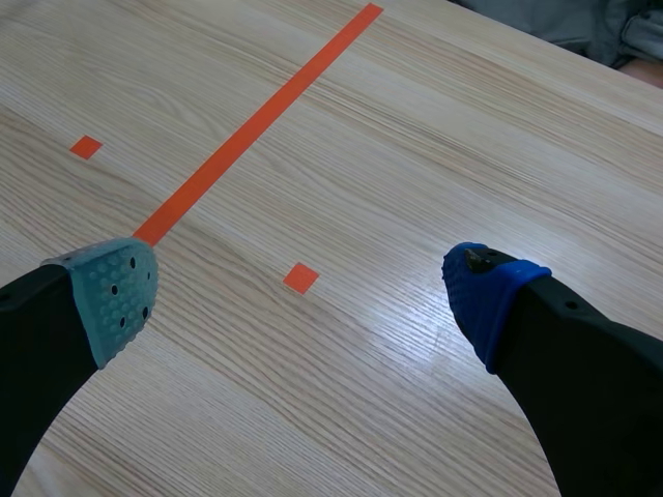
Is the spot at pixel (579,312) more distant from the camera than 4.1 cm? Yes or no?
Yes.
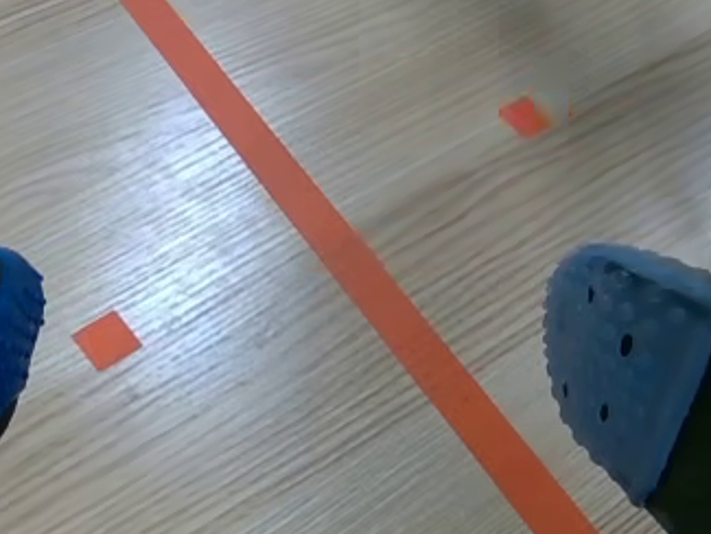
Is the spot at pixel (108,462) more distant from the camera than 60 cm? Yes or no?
No.
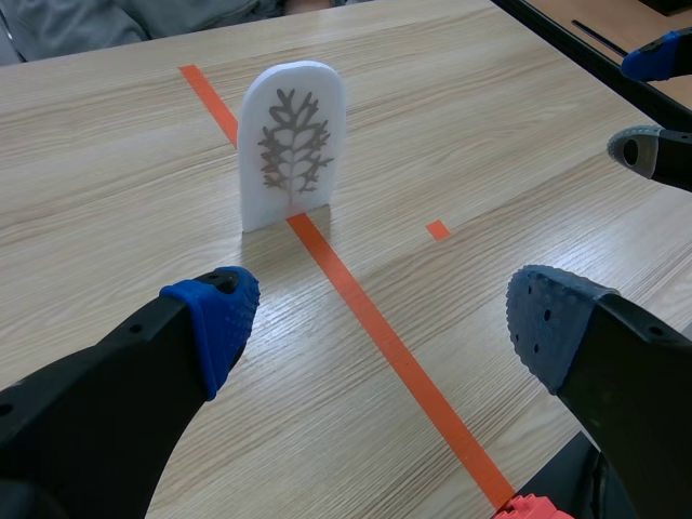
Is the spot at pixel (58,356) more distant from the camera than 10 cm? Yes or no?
Yes.
